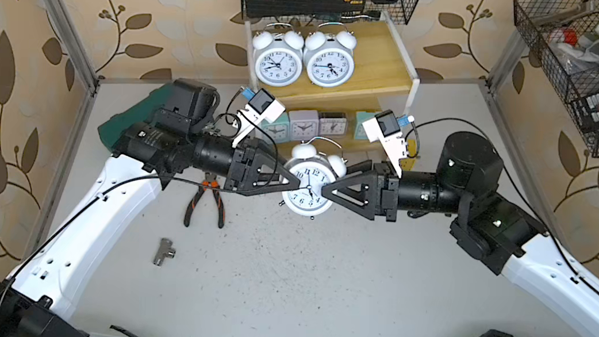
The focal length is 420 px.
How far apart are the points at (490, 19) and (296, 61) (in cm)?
67.4
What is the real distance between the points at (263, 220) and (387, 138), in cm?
45.1
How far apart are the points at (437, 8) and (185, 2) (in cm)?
63.0
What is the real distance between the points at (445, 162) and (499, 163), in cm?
6.1
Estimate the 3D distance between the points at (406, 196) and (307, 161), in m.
0.14
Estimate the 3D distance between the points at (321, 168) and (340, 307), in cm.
38.9
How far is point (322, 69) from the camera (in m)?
0.73
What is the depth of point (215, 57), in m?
1.20
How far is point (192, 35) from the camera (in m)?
1.14
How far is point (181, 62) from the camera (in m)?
1.22
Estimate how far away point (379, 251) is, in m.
0.91
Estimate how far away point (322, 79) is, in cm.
74.5
